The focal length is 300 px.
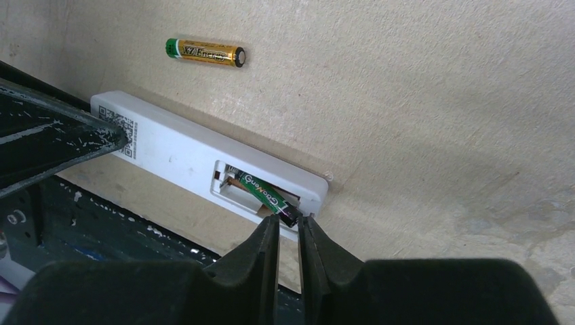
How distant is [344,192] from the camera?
0.169 m

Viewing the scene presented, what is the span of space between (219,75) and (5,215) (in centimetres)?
26.4

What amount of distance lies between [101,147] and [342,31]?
14.3 cm

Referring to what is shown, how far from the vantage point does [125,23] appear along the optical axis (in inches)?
6.61

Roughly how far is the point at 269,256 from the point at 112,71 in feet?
0.545

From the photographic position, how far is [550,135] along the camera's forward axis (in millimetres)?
128

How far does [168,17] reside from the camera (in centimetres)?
15.9

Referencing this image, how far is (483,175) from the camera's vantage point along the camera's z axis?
143 millimetres

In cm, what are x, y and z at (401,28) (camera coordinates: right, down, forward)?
(4.8, -6.1, 13.0)

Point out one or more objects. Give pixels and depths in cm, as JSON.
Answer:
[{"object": "remote", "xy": [183, 152], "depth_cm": 16.6}, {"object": "greenish-black battery", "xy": [264, 193], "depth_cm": 15.8}, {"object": "gold battery", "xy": [205, 52], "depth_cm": 15.0}]

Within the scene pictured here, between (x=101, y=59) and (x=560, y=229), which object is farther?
(x=101, y=59)

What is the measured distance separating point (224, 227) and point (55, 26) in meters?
0.168

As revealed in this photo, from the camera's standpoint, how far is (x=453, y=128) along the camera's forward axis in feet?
0.456

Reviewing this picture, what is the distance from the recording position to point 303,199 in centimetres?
15.5

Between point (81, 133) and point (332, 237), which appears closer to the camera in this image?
point (81, 133)

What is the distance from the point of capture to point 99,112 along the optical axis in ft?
0.567

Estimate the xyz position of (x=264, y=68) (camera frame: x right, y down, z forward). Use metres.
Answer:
(-0.015, -0.052, 0.155)

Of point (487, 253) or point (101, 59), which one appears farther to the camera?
point (101, 59)
